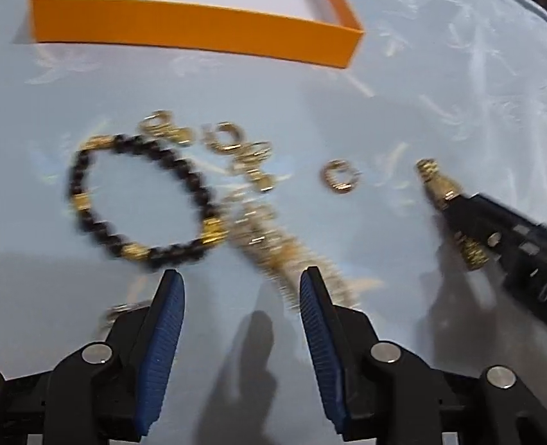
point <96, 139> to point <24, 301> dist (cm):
7.8
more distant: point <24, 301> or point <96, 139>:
point <96, 139>
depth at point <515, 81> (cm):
34.3
